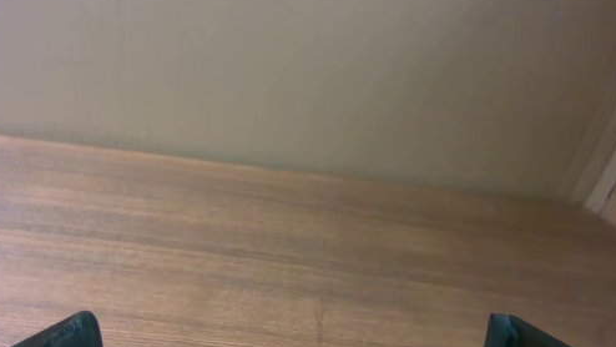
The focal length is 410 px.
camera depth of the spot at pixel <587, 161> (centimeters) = 66.7
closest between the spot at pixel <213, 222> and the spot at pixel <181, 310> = spot at pixel <181, 310>
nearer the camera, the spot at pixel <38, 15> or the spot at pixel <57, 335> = spot at pixel <57, 335>
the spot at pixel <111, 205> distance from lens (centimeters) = 46.6
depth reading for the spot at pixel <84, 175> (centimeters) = 52.1
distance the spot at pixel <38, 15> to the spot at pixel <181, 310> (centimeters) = 46.7
